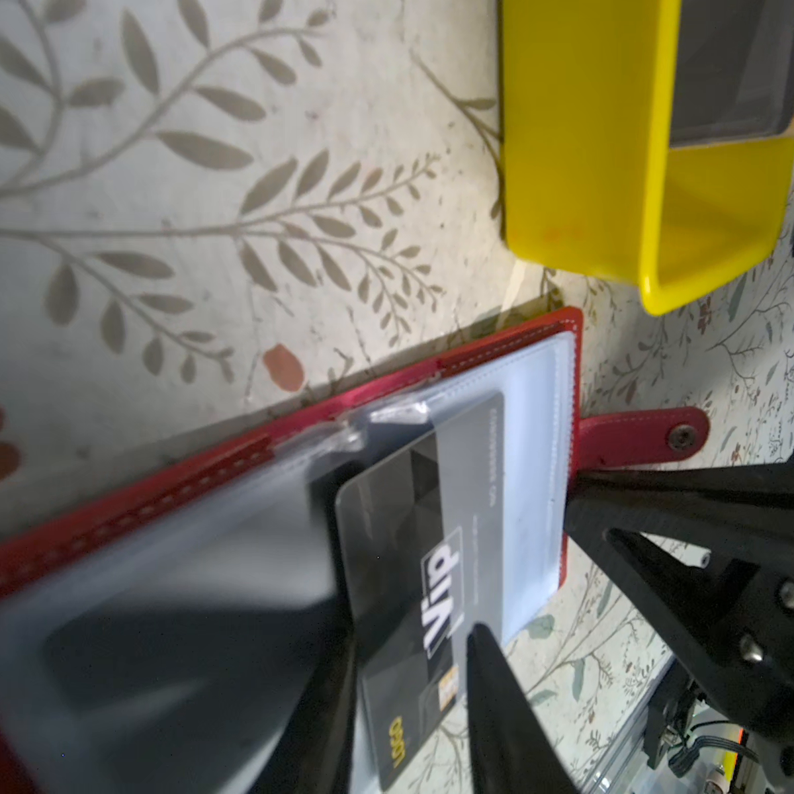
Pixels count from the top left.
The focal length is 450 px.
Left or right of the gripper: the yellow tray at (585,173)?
right
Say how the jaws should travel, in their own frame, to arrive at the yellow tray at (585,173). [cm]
3.5 centimeters right / 8.5 centimeters up / 3.5 centimeters forward
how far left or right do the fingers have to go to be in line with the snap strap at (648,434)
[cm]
8.1 centimeters right
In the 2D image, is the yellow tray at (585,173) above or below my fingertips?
above
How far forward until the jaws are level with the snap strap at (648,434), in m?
0.067 meters
